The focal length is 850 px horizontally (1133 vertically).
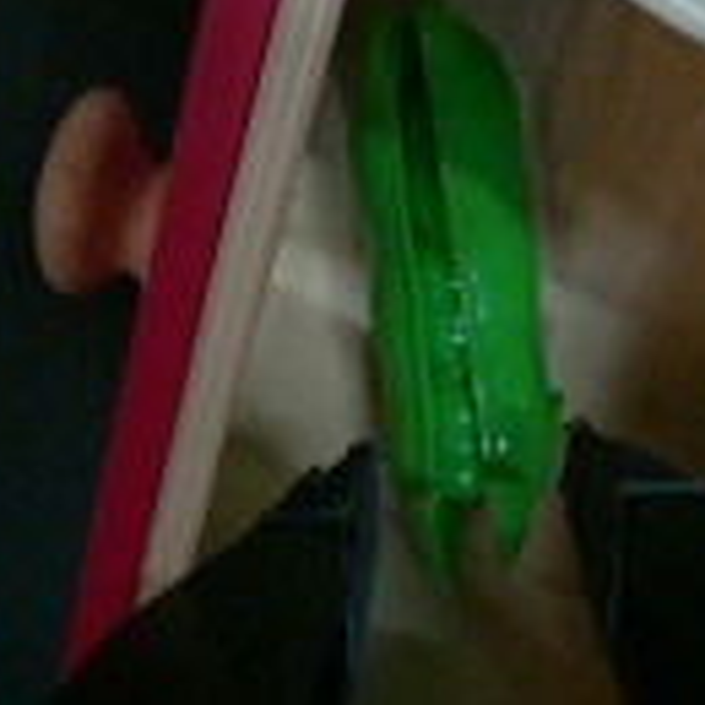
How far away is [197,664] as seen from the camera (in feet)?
0.28

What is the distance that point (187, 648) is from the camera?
8.7 cm

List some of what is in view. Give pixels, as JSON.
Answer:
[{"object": "pea", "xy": [452, 273]}]

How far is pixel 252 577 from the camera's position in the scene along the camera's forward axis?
0.10m

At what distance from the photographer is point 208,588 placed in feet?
0.32

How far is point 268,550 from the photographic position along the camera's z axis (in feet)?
0.35
